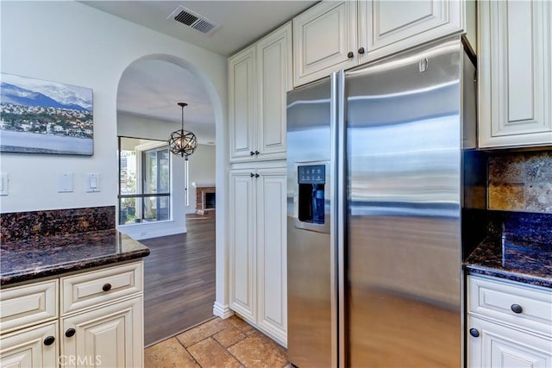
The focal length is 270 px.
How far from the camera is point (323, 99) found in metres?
1.50

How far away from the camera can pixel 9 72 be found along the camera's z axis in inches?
57.4

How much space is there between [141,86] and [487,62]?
375 cm

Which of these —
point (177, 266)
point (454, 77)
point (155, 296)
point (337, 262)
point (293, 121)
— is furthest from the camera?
point (177, 266)

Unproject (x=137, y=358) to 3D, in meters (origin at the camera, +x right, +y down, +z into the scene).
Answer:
(-0.72, 0.91, 1.37)

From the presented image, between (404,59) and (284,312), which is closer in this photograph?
(404,59)

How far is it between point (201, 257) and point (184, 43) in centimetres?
309

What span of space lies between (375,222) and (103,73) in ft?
6.31

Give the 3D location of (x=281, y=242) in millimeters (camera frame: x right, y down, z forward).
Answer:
(40, 422, 1905)

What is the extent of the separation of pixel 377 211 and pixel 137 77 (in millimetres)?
3291

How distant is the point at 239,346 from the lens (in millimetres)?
1957

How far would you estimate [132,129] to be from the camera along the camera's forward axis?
17.4ft

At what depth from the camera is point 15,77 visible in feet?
4.81

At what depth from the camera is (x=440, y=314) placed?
1.12 m

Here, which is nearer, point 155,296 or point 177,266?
point 155,296

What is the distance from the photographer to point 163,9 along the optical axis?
1.73m

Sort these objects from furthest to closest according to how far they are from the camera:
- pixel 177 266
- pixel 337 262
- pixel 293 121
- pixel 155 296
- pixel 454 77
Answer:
pixel 177 266 → pixel 155 296 → pixel 293 121 → pixel 337 262 → pixel 454 77

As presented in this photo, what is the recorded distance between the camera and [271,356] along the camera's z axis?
1.86 metres

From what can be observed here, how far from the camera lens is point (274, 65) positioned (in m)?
1.95

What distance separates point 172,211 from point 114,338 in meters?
4.88

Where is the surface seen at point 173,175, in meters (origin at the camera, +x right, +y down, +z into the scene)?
(-2.29, -0.19, 5.94)

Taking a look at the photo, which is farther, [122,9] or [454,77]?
[122,9]

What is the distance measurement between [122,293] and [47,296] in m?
0.29
